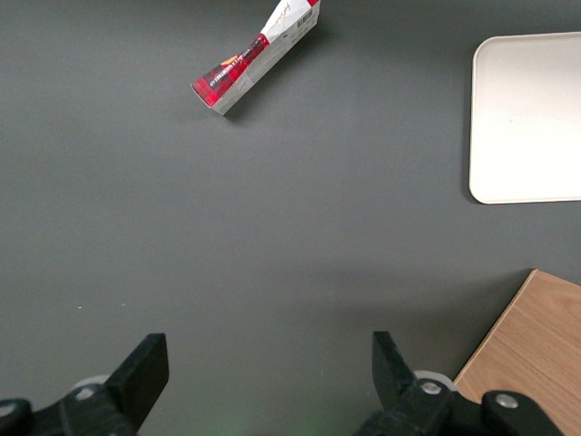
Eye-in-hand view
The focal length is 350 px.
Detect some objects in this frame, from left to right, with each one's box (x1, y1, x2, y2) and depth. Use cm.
- red and white box: [192, 0, 320, 115], 48.4 cm
- white tray: [469, 32, 581, 203], 57.9 cm

